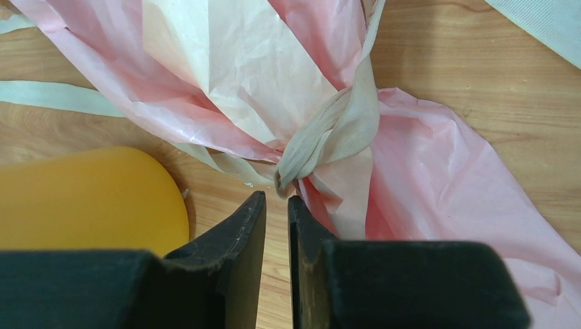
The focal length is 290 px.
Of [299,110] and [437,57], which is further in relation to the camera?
[437,57]

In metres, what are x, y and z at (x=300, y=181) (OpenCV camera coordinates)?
(0.006, 0.009, 0.134)

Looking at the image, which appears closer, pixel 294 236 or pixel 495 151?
pixel 294 236

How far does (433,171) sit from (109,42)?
0.187m

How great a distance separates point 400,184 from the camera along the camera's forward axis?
16.8cm

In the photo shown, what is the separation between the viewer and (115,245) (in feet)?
0.577

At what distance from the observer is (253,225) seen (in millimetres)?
102

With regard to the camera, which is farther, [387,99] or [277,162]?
[387,99]

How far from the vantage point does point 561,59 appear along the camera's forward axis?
13.6 centimetres

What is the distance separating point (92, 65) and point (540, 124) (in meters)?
0.222

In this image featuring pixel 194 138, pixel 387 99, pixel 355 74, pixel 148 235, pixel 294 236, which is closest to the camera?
pixel 294 236

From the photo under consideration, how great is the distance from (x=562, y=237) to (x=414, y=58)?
11.8 cm

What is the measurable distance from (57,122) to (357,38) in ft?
1.010

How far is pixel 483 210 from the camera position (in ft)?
0.509

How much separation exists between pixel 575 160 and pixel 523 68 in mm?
50

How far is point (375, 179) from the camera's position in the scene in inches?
6.71

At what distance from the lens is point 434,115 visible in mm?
157

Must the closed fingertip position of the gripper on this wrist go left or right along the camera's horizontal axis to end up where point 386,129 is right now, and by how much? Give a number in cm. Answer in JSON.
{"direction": "right", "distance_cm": 6.2}

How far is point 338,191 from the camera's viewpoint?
134 mm

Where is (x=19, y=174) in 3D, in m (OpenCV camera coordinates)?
(-0.151, 0.006, 0.164)

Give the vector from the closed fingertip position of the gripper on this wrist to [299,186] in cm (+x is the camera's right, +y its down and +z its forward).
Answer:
(1.1, -0.7, -1.4)

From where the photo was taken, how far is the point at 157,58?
0.467 ft

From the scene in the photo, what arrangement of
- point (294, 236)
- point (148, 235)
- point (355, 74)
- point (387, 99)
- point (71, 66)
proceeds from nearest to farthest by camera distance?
point (294, 236)
point (355, 74)
point (387, 99)
point (148, 235)
point (71, 66)

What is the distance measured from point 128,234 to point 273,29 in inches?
6.02

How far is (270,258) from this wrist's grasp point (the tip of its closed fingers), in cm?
8.7

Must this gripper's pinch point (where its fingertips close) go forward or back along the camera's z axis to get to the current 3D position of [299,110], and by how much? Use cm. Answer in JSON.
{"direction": "back", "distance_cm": 2.0}

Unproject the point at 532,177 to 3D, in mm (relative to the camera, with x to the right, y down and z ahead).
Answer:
(124, 8, 148)
